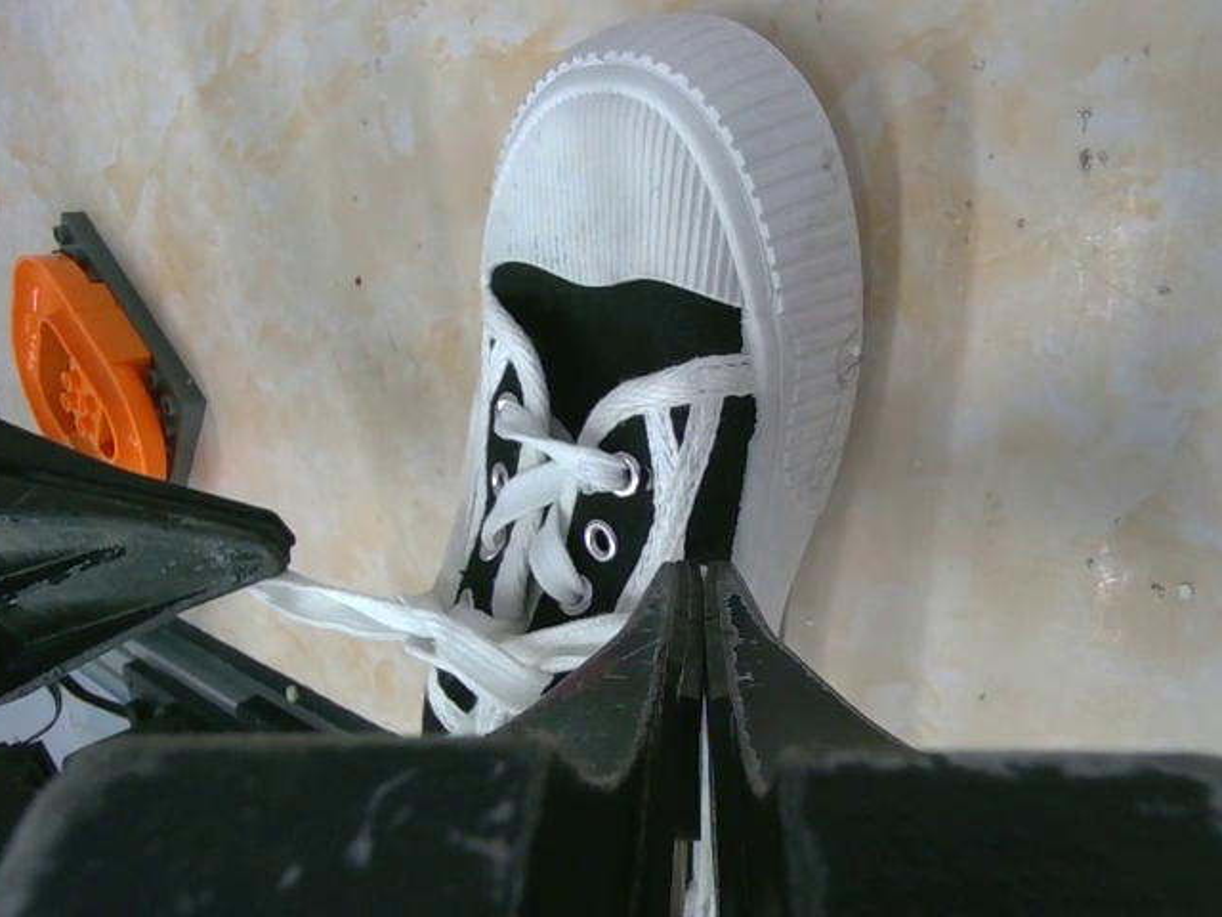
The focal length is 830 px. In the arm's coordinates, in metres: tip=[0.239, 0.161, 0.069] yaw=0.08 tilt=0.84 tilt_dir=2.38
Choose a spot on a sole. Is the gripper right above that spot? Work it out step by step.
Sole: at (686, 62)
Going straight down, the gripper lands at: (790, 531)
Offset right in the image ≈ -0.014 m
Offset up in the image ≈ 0.089 m
Image right, in the arm's axes = (cos(yaw), sin(yaw)) = (cos(0.08), sin(0.08)) = (0.997, 0.080)
Image up, in the arm's axes = (-sin(yaw), cos(yaw)) = (-0.080, 0.997)
Move = offset right × image right + offset up × image up = -0.014 × (0.997, 0.080) + 0.089 × (-0.080, 0.997) = (-0.021, 0.088) m
New position = tip + move = (0.239, 0.161) + (-0.021, 0.088) = (0.218, 0.249) m
Distance to move = √((-0.021)² + 0.088²) = 0.090 m
Lined up (within 0.02 m)? 0.090 ≥ 0.02, so no
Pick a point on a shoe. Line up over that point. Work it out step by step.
Shoe: at (671, 239)
Going straight down, the gripper lands at: (790, 531)
Offset right in the image ≈ -0.014 m
Offset up in the image ≈ 0.059 m
Image right, in the arm's axes = (cos(yaw), sin(yaw)) = (cos(0.08), sin(0.08)) = (0.997, 0.080)
Image up, in the arm's axes = (-sin(yaw), cos(yaw)) = (-0.080, 0.997)
Move = offset right × image right + offset up × image up = -0.014 × (0.997, 0.080) + 0.059 × (-0.080, 0.997) = (-0.019, 0.058) m
New position = tip + move = (0.239, 0.161) + (-0.019, 0.058) = (0.220, 0.219) m
Distance to move = √((-0.019)² + 0.058²) = 0.061 m
Already lined up (within 0.02 m)? 0.061 ≥ 0.02, so no
